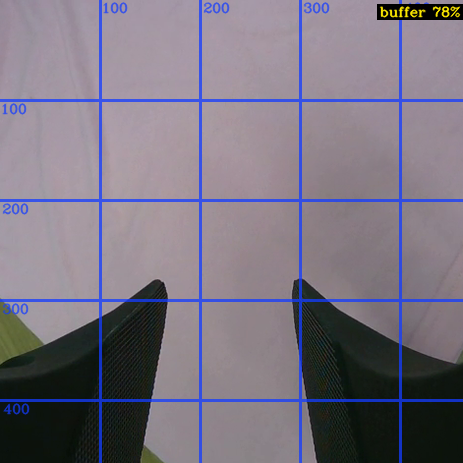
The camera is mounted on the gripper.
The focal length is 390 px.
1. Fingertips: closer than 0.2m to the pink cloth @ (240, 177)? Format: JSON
{"estimate": true}
